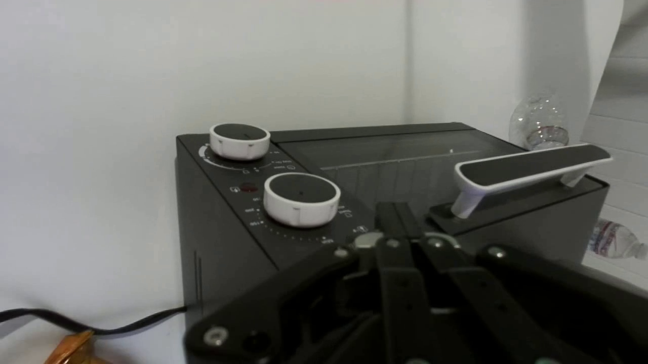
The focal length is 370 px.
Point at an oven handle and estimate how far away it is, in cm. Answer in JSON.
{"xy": [487, 176], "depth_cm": 21.9}
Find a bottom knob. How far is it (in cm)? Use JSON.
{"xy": [300, 193], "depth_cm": 19.5}
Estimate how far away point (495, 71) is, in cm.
50.8
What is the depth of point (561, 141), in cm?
60.3
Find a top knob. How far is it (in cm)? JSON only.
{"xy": [239, 140], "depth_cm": 24.4}
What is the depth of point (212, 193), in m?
0.224
